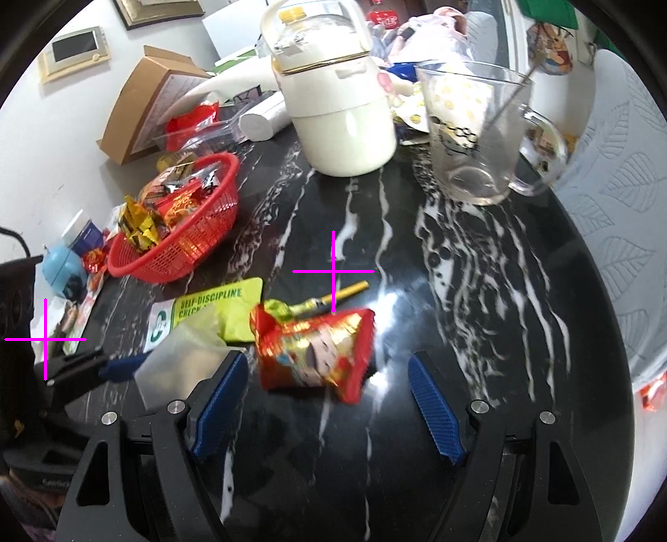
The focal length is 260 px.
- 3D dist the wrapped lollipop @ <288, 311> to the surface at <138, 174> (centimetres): 67.5
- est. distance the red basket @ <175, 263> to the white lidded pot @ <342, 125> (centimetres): 18.6
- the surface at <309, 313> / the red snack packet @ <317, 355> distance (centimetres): 5.3
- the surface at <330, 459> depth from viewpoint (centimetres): 11.2
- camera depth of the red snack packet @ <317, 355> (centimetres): 11.1
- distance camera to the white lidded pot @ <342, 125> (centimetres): 18.6
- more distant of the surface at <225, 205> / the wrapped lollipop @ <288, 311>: surface at <225, 205>
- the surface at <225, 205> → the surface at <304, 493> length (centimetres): 22.5
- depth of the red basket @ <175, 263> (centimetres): 19.6
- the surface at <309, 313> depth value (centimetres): 16.1
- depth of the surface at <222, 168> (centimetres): 23.6
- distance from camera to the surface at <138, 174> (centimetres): 50.4
